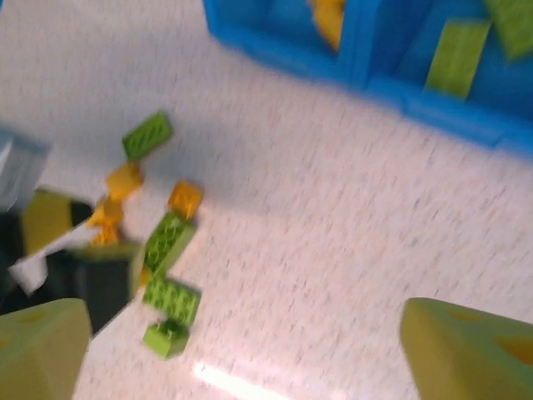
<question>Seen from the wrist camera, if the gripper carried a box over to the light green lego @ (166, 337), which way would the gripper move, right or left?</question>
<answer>Left</answer>
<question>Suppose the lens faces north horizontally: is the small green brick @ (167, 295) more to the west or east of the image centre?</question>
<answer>West</answer>
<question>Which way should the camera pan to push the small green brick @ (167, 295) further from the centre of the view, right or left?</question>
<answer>Right</answer>
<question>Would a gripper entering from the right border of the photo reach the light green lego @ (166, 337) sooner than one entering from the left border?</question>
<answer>No</answer>
